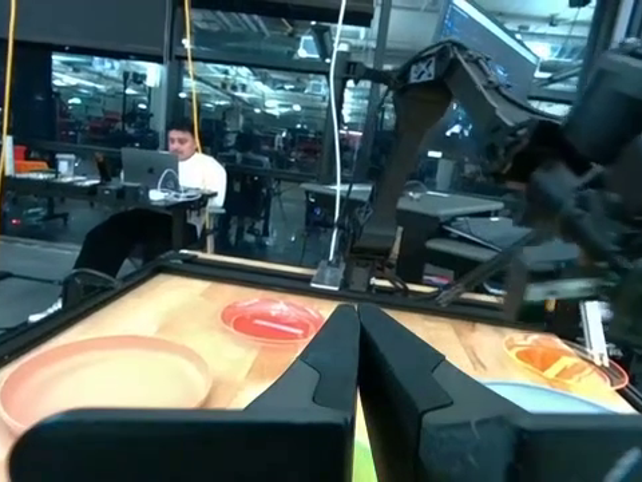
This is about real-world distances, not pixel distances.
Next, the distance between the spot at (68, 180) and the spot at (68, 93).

162 centimetres

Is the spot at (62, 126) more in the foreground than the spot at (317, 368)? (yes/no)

No

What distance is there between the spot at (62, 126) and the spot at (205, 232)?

169 centimetres

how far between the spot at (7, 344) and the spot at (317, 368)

54 centimetres

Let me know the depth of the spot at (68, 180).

217 centimetres

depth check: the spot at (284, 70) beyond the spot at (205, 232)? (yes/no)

Yes

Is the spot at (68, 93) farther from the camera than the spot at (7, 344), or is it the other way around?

The spot at (68, 93)

